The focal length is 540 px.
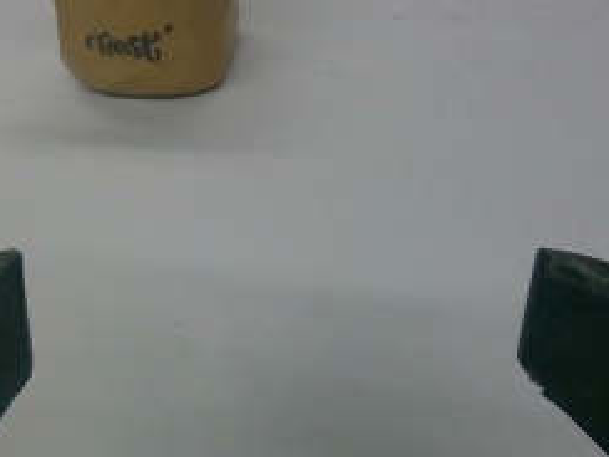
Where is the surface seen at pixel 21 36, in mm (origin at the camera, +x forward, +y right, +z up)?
(277, -155, 106)

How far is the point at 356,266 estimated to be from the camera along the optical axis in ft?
0.630

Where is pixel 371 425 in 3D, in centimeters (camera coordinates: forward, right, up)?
(16.0, 1.9, -5.7)

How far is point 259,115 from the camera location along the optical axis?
0.776 ft

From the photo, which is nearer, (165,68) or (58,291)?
(58,291)

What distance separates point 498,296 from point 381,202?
52 mm

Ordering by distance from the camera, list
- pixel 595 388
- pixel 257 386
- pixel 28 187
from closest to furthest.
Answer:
1. pixel 595 388
2. pixel 257 386
3. pixel 28 187

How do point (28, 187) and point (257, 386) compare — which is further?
point (28, 187)

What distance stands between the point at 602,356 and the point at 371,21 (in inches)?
8.99

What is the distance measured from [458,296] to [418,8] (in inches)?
6.33

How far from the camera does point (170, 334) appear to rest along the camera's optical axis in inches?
6.92

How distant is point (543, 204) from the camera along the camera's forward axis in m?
0.208

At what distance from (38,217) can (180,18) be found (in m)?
0.097

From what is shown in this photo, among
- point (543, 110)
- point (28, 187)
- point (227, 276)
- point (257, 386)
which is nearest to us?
point (257, 386)

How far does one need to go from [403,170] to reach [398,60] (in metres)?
0.066

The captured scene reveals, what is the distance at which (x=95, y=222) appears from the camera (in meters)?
0.203

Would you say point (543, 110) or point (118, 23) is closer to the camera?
point (118, 23)

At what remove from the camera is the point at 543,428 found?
0.162m

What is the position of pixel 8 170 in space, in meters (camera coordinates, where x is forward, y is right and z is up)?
(0.219, -0.128, 0.026)

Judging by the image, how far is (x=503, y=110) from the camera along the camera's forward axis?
0.775 feet

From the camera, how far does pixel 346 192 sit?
0.211 metres

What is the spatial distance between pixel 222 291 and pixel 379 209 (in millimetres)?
66

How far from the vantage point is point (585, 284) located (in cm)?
8.0
